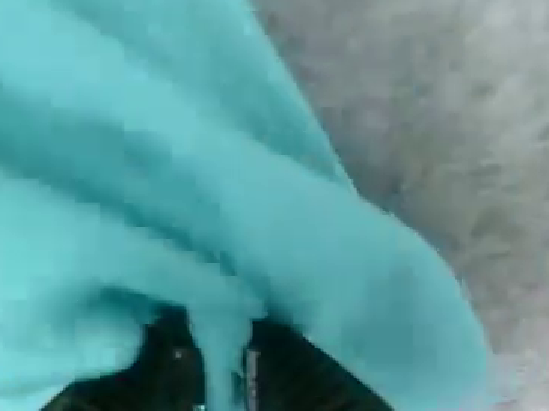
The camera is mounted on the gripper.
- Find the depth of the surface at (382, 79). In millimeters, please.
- I'd estimate 109 mm.
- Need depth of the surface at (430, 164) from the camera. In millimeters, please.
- 116 mm, roughly.
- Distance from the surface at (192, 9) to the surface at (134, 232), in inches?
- I get 1.6 in.
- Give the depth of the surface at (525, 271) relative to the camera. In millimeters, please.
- That's 128 mm.
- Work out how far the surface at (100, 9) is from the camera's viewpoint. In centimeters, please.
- It's about 10.2 cm away.
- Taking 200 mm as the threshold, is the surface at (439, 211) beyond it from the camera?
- No.
